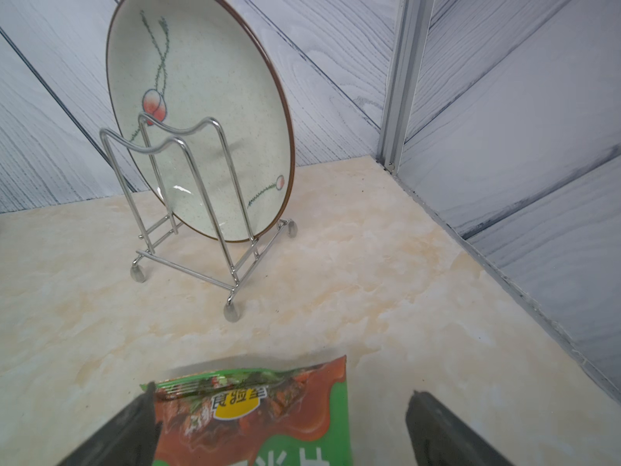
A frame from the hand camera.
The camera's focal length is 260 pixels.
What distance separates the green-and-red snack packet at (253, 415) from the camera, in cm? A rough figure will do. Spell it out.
Twelve centimetres
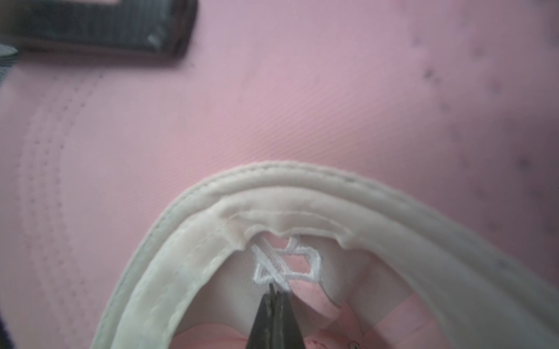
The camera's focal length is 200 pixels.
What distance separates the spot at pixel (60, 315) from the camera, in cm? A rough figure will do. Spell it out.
Seven centimetres
